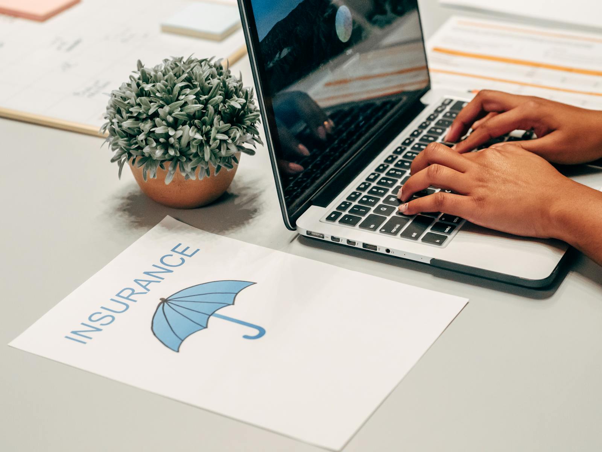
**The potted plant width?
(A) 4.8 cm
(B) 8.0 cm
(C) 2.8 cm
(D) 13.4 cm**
(D) 13.4 cm

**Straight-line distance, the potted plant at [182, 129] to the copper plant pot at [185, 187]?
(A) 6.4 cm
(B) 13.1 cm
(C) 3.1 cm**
(A) 6.4 cm

